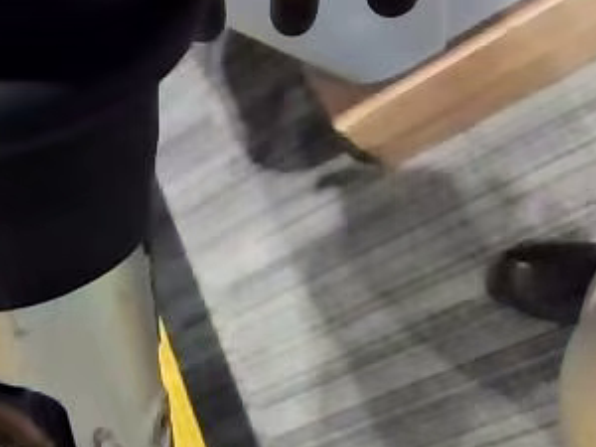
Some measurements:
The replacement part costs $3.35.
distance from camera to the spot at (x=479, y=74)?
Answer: Depth: 50.8 centimeters.
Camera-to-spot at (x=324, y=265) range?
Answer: 66.6 centimeters from the camera.
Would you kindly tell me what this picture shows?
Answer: It is a blurry close view of a streaky grey floor, with a large black rounded object on the left, a white panel with dark holes at the top, a wood-coloured strip, and a bit of yellow near the bottom.
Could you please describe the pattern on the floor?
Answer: The floor has uneven streaks in lighter and darker shades of grey.
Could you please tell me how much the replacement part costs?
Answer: It costs $3.35.
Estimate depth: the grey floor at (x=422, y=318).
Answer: Maybe 63.2 centimeters.
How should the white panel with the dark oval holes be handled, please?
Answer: Gently, holding it by its edges.
